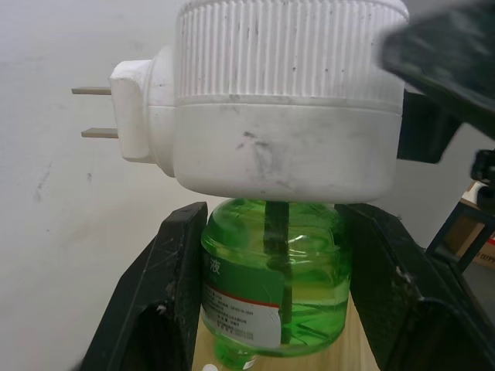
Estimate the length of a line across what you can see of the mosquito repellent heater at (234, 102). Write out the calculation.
Actual size ~ 6.7 cm
Edges: (114, 102), (402, 102)
Size in the image = 402 - 114 = 288 px
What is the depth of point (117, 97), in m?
0.08
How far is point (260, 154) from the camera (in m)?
0.06
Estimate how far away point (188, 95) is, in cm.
6.4
